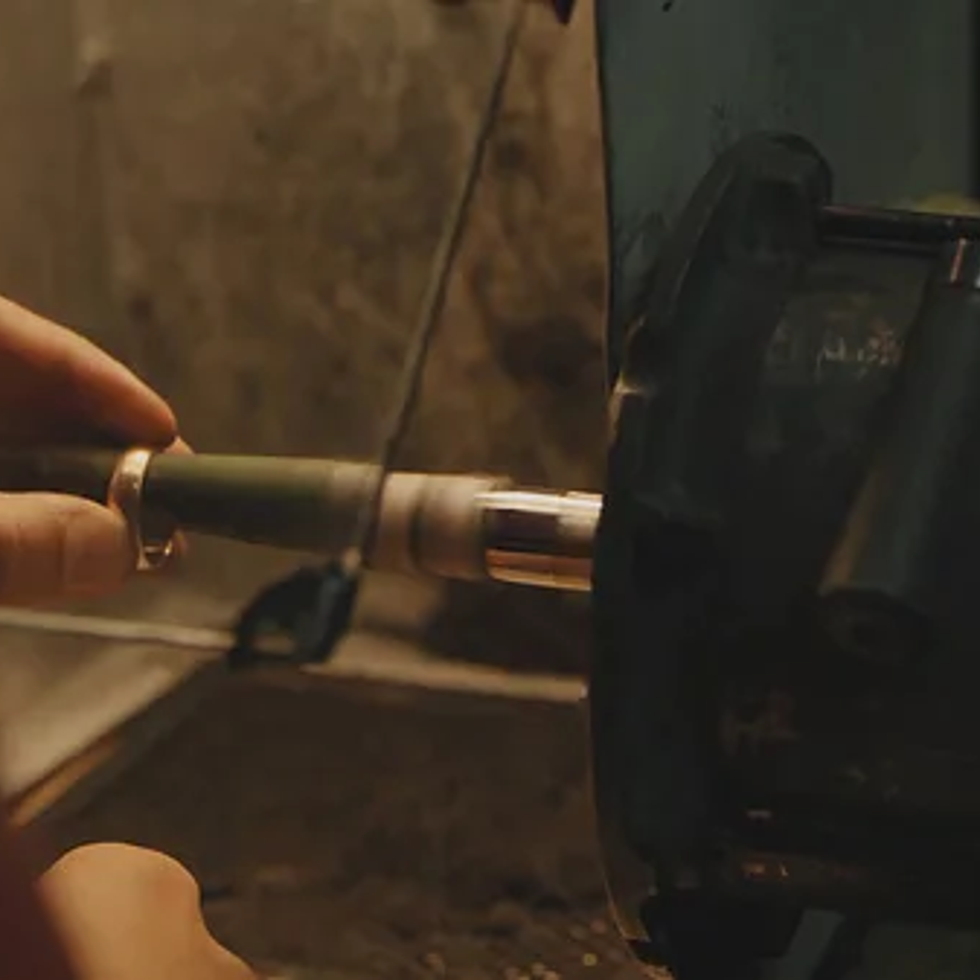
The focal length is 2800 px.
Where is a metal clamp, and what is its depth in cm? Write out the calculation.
Location: (135, 513)
Edge pixels: (123, 455), (152, 571)
Apparent size = √((152 - 123)² + (571 - 455)²) = 120 px
Real size ≈ 2.4 cm
Distance = focal length × real size / apparent size = 2800 × 2.4 / 120 = 56.0 cm
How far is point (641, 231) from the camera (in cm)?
54.5
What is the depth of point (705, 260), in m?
0.488
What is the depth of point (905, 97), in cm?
71.0
